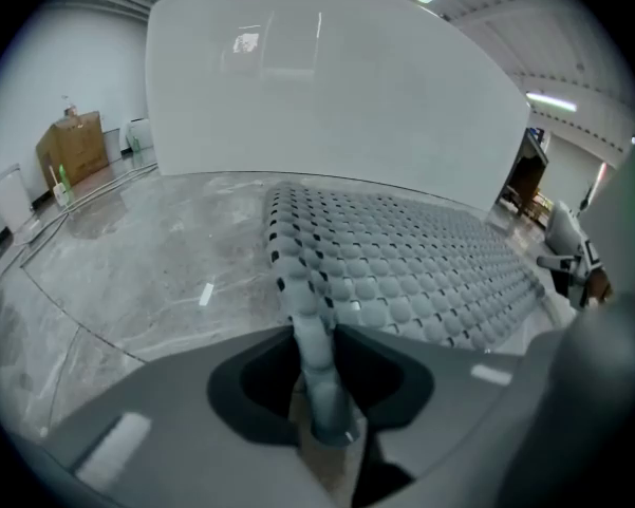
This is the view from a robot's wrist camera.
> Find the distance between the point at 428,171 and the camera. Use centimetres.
about 40.4 cm
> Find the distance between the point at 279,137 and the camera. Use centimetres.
about 32.6 cm
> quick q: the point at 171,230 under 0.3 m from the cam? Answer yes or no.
yes
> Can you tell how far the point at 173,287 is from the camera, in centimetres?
about 11.0 cm
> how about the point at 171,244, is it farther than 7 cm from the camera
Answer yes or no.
yes
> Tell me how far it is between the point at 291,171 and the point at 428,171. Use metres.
about 0.421 m
